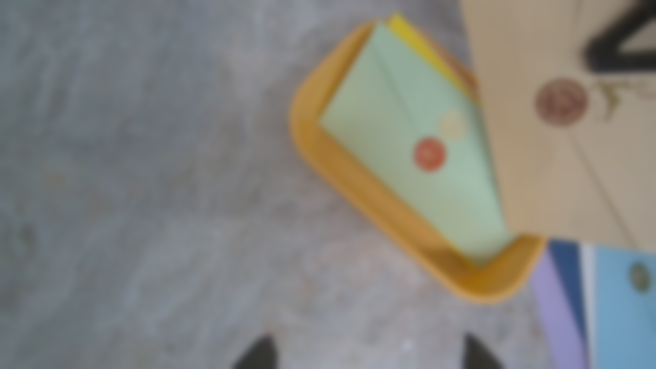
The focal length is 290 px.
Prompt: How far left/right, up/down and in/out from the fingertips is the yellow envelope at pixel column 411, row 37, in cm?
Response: right by 3.6 cm, up by 7.4 cm, forward by 22.6 cm

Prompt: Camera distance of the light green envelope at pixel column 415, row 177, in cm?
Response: 29.0 cm

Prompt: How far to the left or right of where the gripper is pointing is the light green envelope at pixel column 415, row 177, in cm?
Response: right by 4.4 cm

